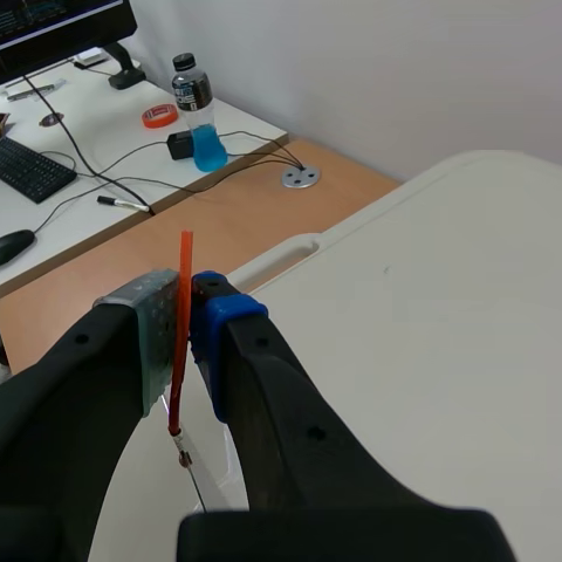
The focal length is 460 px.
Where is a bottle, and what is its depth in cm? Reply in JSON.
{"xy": [191, 84], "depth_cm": 81.8}
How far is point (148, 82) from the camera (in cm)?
138.4
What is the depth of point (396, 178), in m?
0.802
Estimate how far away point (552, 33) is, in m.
0.480
